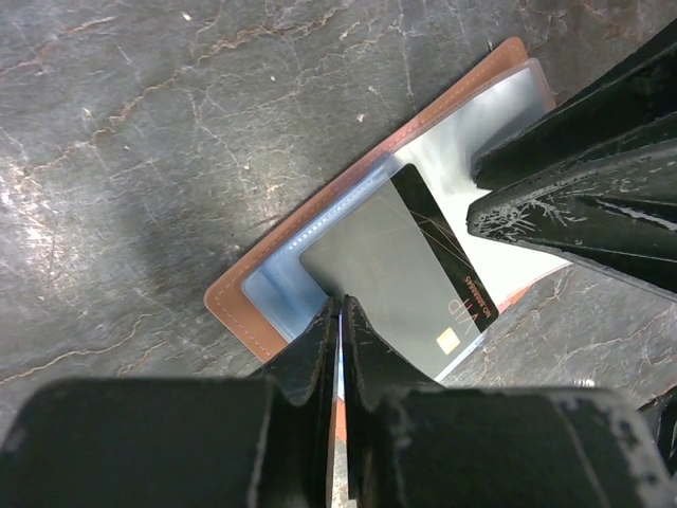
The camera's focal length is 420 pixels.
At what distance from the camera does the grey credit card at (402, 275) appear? About 161 millimetres.
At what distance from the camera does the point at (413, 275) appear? About 162 millimetres.
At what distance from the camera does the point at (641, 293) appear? About 259 millimetres.
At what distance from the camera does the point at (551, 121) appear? About 140 millimetres.
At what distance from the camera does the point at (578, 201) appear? About 123 millimetres.
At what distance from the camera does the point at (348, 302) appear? About 141 millimetres.
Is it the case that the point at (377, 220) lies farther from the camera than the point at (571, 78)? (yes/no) No.
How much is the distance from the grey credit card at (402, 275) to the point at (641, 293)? About 192 millimetres.
